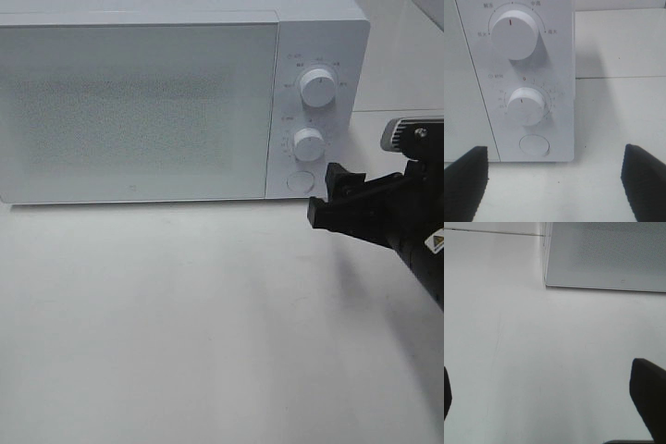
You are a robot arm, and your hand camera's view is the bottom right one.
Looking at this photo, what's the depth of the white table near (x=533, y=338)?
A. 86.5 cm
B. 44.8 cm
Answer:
B.
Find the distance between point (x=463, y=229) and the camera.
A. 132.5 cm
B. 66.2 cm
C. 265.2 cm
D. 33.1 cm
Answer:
B.
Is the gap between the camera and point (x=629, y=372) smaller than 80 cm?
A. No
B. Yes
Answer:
B.
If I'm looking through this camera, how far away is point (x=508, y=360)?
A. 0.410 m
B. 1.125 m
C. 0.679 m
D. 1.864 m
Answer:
A.
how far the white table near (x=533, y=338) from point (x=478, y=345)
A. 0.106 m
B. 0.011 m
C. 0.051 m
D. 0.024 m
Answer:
A.
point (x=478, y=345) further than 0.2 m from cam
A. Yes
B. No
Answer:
A.
